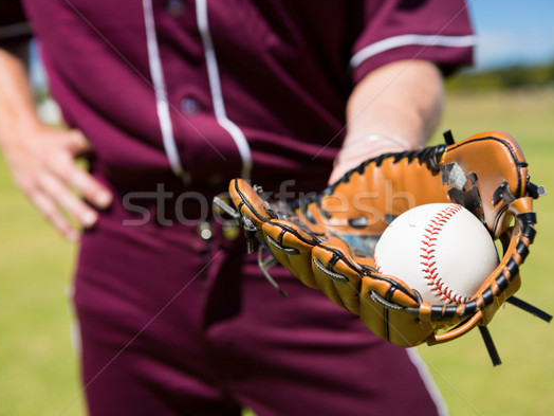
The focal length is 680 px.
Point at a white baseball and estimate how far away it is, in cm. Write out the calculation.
Position in the image: (438, 252)
Edge pixels: (379, 240), (497, 264)
Span in the image = √((497 − 379)² + (264 − 240)²) = 120 px
Actual span ≈ 7.4 cm
Depth = focal length × actual span / span in the image = 680 × 7.4 / 120 = 41.9 cm
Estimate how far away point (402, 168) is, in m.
0.43
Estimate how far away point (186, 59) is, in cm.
49.5
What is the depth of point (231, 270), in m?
0.51
